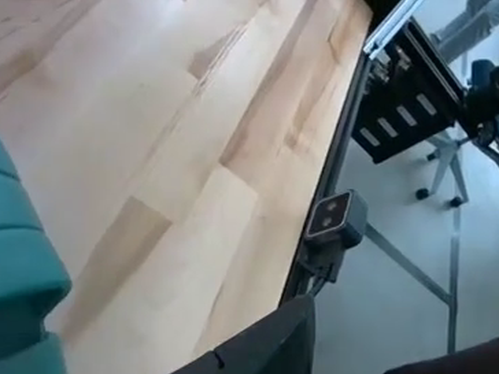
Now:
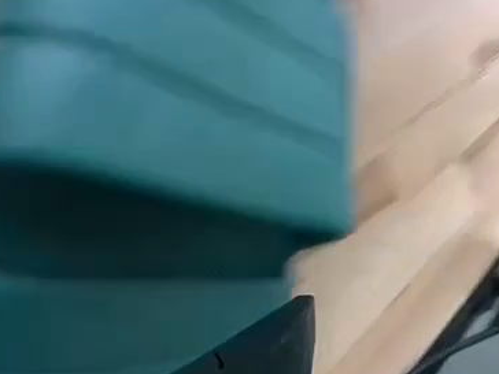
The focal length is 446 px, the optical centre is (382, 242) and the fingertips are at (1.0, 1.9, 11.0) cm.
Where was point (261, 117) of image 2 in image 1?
out of view
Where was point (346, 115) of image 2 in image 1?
[26, 200]
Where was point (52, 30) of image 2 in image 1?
out of view
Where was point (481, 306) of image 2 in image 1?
[306, 269]
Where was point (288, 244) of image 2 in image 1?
[29, 311]
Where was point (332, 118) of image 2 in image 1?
[1, 211]
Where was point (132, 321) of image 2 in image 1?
out of view
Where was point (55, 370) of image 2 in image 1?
out of view
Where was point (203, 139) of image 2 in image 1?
out of view
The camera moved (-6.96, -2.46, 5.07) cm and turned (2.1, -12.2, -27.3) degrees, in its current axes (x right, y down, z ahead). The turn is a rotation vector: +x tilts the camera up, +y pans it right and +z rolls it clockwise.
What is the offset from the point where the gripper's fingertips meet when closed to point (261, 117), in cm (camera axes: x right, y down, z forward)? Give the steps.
Same point in image 1: out of view, so can't triangulate
Depth ≈ 12.4 cm
Right of the camera = (x - centre x) × depth / focal length = (261 - 382) × 12.4 / 446 = -3.4 cm
Down from the camera = (y - centre y) × depth / focal length = (117 - 242) × 12.4 / 446 = -3.5 cm
From the fingertips = (right, down, depth) - fingertips = (-3.4, -3.5, 12.4) - (1.0, 1.9, 11.0) = (-4.4, -5.4, 1.4) cm
Would closing now pinch that exact spot? no
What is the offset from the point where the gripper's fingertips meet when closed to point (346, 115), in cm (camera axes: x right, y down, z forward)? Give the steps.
Same point in image 1: (26, 200)
Lens distortion: small
Without the rotation = (26, 200) rotated by (-2.1, 12.2, 27.3) degrees = (205, 102)
Parallax in x = 205 - 346 = -141 px
Pixels from centre = 205 - 382 = -177 px
Depth = (focal length × move right - pixels from centre × move ahead) / parallax = (446 × (-6.96) - (-177) × 5.07) / (-141) = (-3104.16 - (-897.39)) / (-141) = -2206.77 / (-141) = 15.7 cm
Right of the camera = (x - centre x) × depth / focal length = (346 - 382) × 15.7 / 446 = -1.3 cm
Down from the camera = (y - centre y) × depth / focal length = (115 - 242) × 15.7 / 446 = -4.5 cm
From the fingertips = (right, down, depth) - fingertips = (-1.3, -4.5, 15.7) - (1.0, 1.9, 11.0) = (-2.3, -6.4, 4.7) cm
Would closing now pinch that exact spot? no
